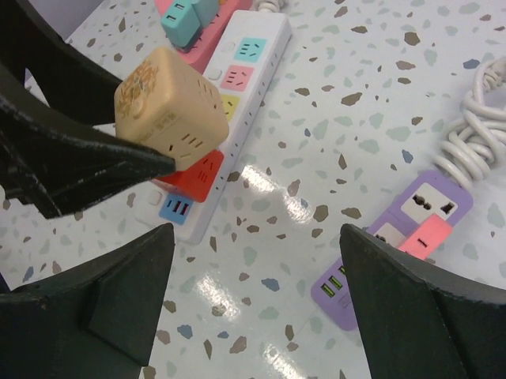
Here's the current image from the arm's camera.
(1) In an unmirrored copy of the camera image, which side of the beige cube adapter would the white power strip appear on: right or left?
Solution: right
(2) A point further along the ray from the white power strip past the beige cube adapter lies on which side of the beige cube adapter, right or left?
Solution: left
(3) Would telling the robot to swing its gripper leftward in the camera frame send it away from it or toward it, with respect to the plug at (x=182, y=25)?
Solution: toward it
(4) Trimming the image upward from its lower edge, which of the beige cube adapter or the plug is the first to be trimmed off?
Solution: the beige cube adapter
(5) Suppose a depth sensor read the white power strip as exactly as far away as the beige cube adapter, and the reading for the beige cube adapter was accurate. Was the reading for the white power strip too low or too high?
Solution: too low
